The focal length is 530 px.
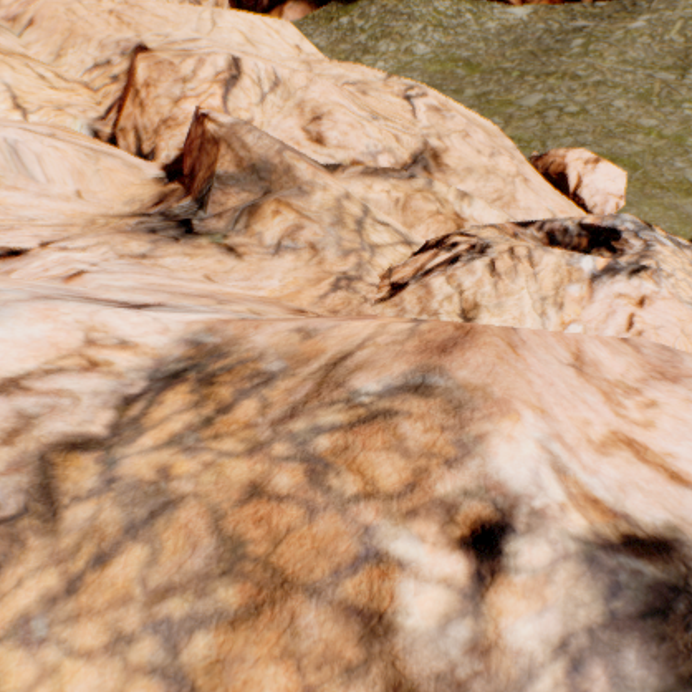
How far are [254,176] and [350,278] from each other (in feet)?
14.5

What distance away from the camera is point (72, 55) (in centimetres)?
1984

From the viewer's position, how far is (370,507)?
2439mm

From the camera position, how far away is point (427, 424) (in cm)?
277

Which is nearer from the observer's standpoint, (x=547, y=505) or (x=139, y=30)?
(x=547, y=505)

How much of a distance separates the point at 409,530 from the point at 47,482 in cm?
212

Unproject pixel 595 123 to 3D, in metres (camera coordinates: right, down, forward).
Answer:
(9.63, -8.56, 20.24)

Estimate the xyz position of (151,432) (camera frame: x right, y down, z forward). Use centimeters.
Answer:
(-118, 54, 329)

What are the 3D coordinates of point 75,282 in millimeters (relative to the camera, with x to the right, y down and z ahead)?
(-3304, -773, 6683)

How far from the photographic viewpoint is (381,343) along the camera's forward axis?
344 centimetres

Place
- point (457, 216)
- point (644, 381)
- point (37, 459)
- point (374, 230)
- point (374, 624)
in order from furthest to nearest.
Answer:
point (457, 216)
point (374, 230)
point (644, 381)
point (37, 459)
point (374, 624)

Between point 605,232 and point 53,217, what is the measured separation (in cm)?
1033

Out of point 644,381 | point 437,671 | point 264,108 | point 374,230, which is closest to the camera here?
point 437,671

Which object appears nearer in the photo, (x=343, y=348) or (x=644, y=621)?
(x=644, y=621)

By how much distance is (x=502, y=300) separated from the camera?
23.2 ft

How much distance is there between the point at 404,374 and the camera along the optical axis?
311cm

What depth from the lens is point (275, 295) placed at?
8007 millimetres

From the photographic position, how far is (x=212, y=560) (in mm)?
2438

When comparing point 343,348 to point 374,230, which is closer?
point 343,348

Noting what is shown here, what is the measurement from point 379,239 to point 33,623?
8.96 meters

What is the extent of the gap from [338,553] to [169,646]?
798mm

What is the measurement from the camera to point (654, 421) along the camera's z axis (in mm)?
3225

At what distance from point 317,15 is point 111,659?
4100cm
